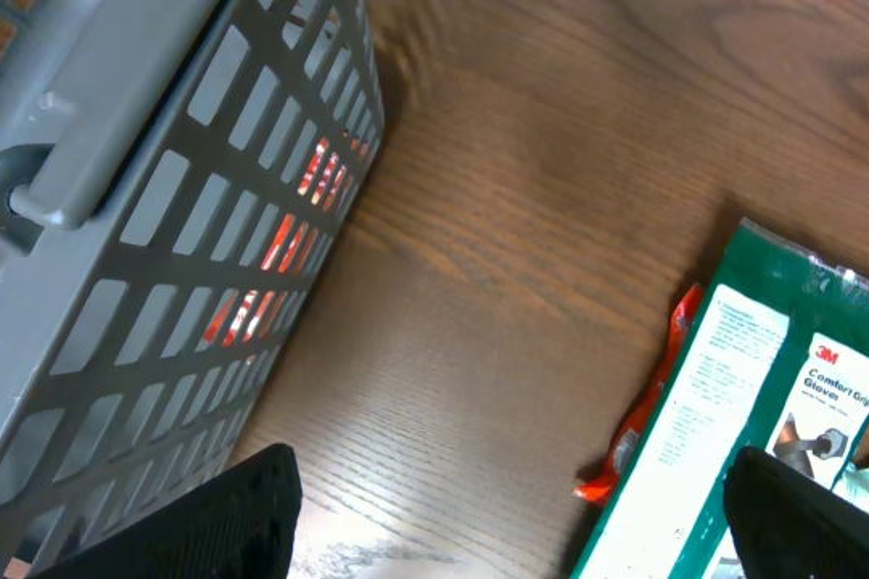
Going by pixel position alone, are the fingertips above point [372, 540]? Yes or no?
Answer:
yes
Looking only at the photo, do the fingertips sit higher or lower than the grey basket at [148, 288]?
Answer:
lower
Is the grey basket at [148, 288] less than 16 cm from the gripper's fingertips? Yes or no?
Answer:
yes
